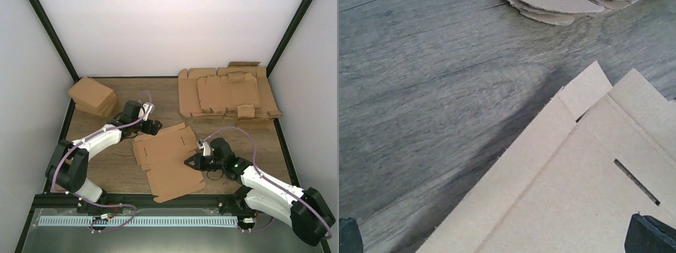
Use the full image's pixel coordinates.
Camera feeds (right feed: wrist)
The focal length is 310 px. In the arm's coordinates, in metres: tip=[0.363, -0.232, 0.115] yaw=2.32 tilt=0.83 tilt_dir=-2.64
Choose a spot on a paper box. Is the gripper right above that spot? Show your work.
Paper box: pixel (567, 208)
Spot straight below the gripper: (451, 238)
Offset right in the picture ≈ 0.082 m
Offset up in the picture ≈ 0.019 m
Picture right, in the arm's axes = (cos(yaw), sin(yaw)) = (cos(2.32), sin(2.32)) = (-0.681, 0.732)
Picture up, in the arm's axes = (-sin(yaw), cos(yaw)) = (-0.732, -0.681)
Move = offset right · picture right + offset up · picture up = 0.082 · (-0.681, 0.732) + 0.019 · (-0.732, -0.681) = (-0.070, 0.047) m
New position = tip + move = (0.363, -0.232) + (-0.070, 0.047) = (0.293, -0.185) m
Distance to move = √((-0.070)² + 0.047²) = 0.084 m
Lined up (within 0.02 m)? 0.084 ≥ 0.02, so no
